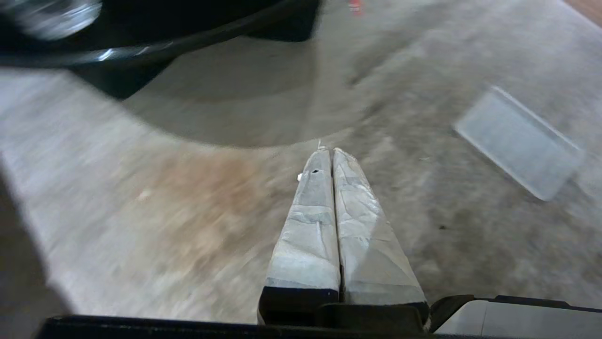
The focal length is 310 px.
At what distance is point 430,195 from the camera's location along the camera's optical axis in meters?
0.703

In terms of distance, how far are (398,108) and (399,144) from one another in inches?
3.84

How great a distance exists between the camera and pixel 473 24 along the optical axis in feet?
2.836

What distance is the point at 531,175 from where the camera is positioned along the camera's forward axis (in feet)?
2.359

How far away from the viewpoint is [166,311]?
62.4 cm

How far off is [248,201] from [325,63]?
421 millimetres

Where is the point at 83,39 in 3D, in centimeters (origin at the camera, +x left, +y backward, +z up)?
(21.8, -30.7, 13.7)

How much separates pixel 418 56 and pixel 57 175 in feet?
3.144

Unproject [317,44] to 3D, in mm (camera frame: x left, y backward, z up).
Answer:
(-47, -833, 357)

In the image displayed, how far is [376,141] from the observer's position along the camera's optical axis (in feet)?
2.439

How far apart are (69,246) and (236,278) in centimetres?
37.6

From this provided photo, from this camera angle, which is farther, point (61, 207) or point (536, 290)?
point (61, 207)

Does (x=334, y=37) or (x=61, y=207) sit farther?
(x=334, y=37)

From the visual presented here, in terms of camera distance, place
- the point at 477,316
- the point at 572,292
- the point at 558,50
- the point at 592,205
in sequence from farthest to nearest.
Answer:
1. the point at 558,50
2. the point at 592,205
3. the point at 572,292
4. the point at 477,316

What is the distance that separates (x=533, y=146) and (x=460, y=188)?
22.7 cm

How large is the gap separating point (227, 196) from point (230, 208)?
0.094 feet

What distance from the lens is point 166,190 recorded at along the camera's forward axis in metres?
0.704

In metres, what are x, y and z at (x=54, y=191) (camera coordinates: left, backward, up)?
(0.571, -0.706, -0.038)

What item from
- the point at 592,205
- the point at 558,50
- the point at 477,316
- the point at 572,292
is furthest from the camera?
the point at 558,50

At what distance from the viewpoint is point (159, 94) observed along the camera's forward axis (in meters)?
0.783

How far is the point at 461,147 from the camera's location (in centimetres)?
74.0

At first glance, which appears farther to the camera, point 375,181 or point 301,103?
point 301,103

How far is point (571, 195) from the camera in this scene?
27.74 inches
